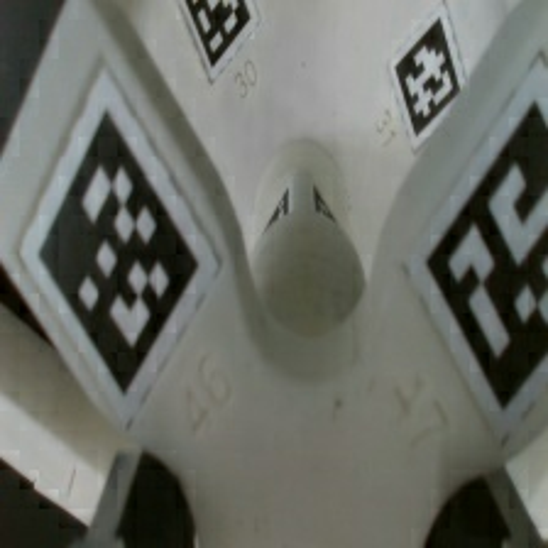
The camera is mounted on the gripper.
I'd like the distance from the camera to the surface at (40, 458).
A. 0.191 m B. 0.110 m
A
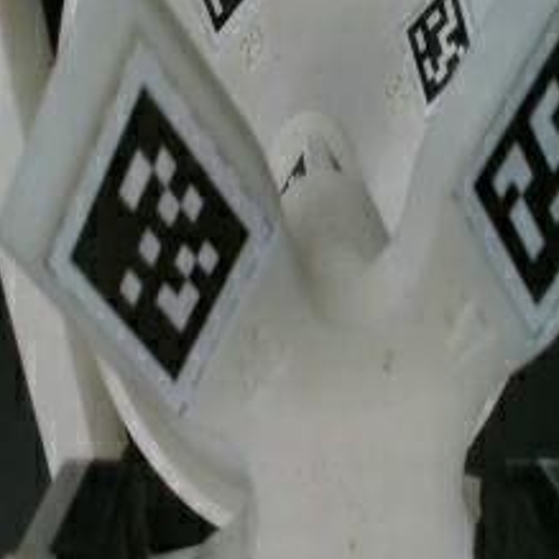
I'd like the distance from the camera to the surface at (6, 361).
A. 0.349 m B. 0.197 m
B
